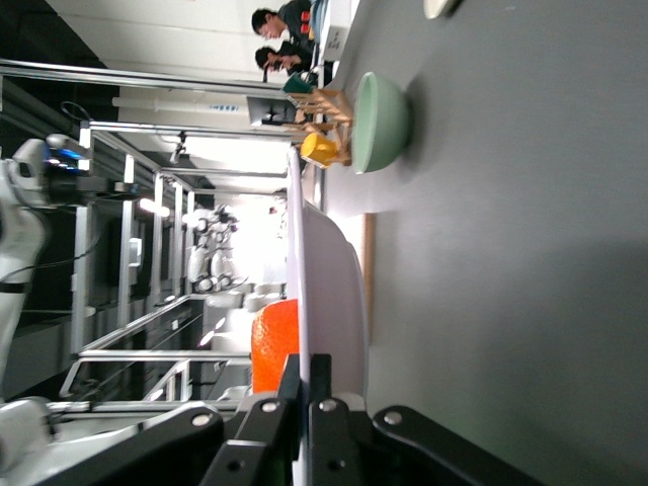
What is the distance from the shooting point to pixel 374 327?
66.2cm

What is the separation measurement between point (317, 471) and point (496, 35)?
0.34 metres

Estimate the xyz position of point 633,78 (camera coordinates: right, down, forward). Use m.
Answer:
(0.146, -0.079, 0.185)

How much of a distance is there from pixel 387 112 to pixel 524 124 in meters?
0.23

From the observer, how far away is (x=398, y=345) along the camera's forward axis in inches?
20.87

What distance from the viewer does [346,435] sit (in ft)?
0.32

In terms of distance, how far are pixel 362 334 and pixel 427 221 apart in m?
0.28

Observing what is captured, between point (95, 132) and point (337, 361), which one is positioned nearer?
point (337, 361)

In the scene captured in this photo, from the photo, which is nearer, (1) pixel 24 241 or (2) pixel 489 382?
(2) pixel 489 382

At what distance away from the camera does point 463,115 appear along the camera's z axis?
1.188ft

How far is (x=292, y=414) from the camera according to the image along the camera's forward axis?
12.4 cm

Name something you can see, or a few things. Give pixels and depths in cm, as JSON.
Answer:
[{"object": "orange", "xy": [275, 344], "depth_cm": 20.1}]

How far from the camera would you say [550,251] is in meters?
0.24

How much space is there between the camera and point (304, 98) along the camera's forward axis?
1.10 m

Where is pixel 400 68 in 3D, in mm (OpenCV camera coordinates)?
(107, -257, 570)

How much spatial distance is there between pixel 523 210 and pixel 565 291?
0.216 ft

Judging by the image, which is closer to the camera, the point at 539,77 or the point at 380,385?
the point at 539,77

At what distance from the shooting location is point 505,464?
0.299ft
